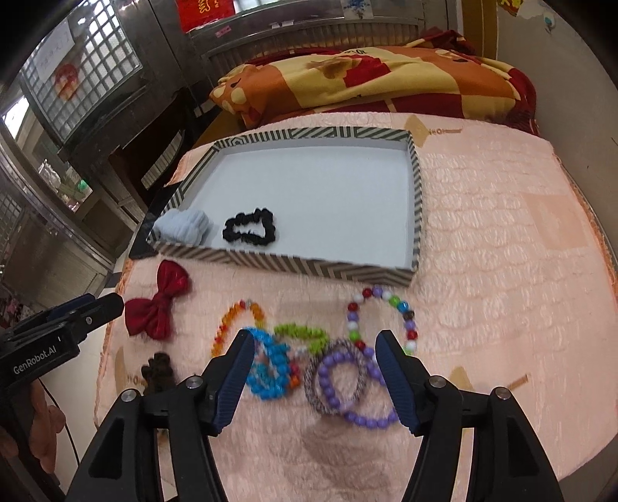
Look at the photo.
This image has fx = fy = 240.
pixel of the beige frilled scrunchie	not in the image
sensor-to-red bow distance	236 mm
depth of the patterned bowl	can't see any patterned bowl
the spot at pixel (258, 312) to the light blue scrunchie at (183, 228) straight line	137 mm
